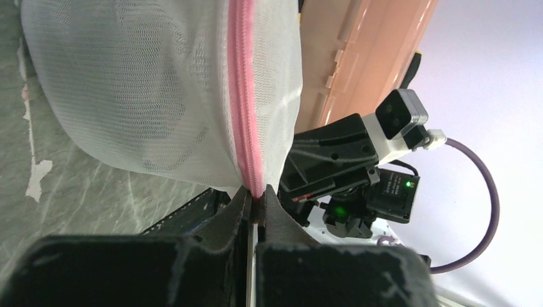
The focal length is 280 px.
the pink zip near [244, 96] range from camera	4.5 inches
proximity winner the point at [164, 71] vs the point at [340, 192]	The point at [164, 71]
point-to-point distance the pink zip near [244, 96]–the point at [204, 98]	0.8 inches
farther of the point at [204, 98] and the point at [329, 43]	The point at [329, 43]
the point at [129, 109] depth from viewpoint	5.6 inches
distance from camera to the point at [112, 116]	5.8 inches
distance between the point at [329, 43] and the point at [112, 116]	16.4 inches
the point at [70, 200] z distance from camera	8.9 inches
